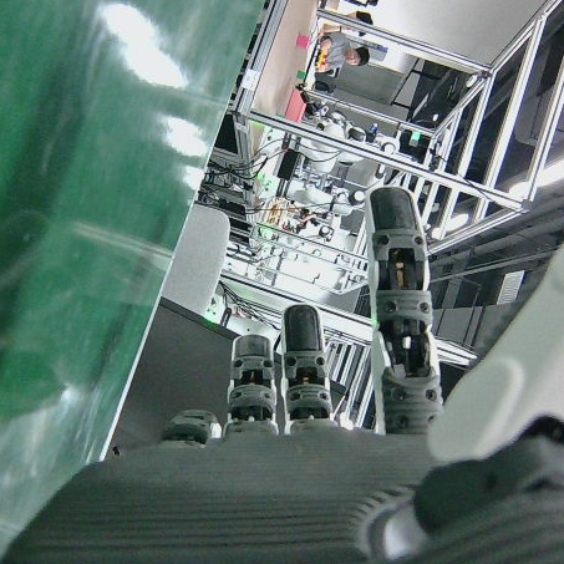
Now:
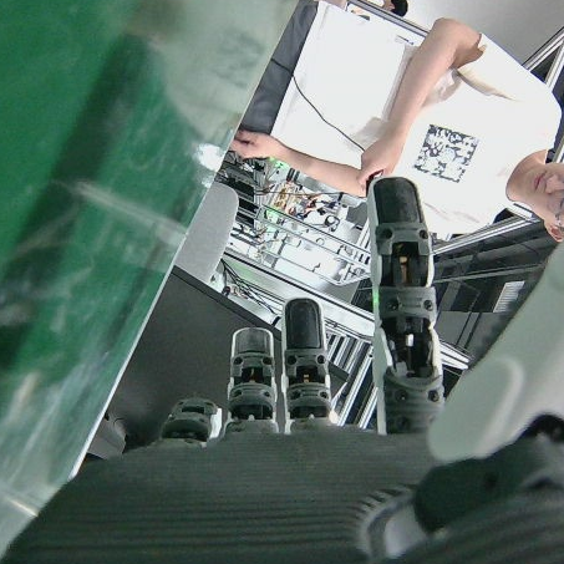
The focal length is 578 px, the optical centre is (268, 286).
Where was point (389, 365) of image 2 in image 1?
moved
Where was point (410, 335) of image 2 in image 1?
moved
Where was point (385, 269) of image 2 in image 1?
moved
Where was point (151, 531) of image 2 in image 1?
on the gripper
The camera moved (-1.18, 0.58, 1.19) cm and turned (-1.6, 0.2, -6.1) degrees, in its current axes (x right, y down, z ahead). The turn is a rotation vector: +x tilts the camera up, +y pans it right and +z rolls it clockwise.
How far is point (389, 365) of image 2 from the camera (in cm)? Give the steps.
Same point in image 1: it moved, so can't triangulate
Estimated depth ≈ 18.1 cm
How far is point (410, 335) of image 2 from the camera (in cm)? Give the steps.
Same point in image 1: it moved, so can't triangulate
Estimated depth ≈ 18.2 cm
